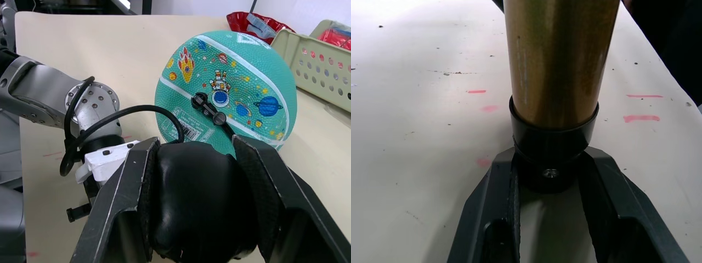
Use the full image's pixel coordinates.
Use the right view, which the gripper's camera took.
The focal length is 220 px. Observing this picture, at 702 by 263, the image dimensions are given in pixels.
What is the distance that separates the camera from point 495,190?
0.064 m

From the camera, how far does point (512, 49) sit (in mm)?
59

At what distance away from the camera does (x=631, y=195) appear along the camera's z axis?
0.062 metres

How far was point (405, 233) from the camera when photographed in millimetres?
81

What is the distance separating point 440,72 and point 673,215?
15.4 centimetres

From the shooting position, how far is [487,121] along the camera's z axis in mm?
118

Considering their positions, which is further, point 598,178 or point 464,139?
point 464,139

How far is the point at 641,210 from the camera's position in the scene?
59 mm

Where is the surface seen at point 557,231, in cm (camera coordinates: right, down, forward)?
(1.2, 3.9, 8.4)

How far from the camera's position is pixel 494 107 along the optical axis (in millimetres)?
126

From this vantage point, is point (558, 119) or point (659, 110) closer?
point (558, 119)

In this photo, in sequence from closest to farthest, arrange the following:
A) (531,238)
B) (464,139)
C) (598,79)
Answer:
(598,79)
(531,238)
(464,139)

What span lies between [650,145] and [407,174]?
0.395 ft

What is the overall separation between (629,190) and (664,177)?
0.049 m

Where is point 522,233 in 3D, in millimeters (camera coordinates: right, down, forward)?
(-2, 39, 83)

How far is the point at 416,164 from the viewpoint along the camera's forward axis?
99 millimetres
